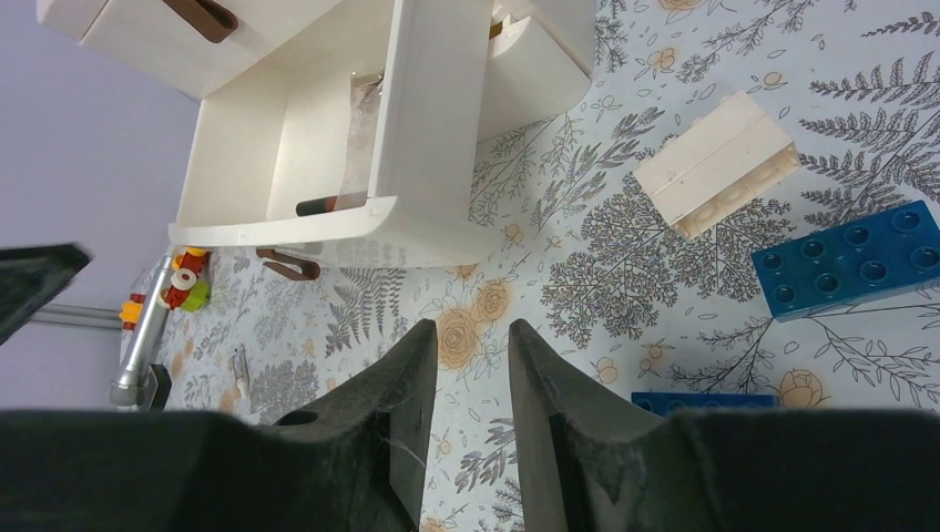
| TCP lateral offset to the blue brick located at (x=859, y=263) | right 15.9 centimetres |
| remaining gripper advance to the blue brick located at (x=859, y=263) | 4.6 centimetres |
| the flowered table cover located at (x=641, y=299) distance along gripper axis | 8.1 centimetres |
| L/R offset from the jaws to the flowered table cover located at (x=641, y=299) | right 9.5 centimetres |
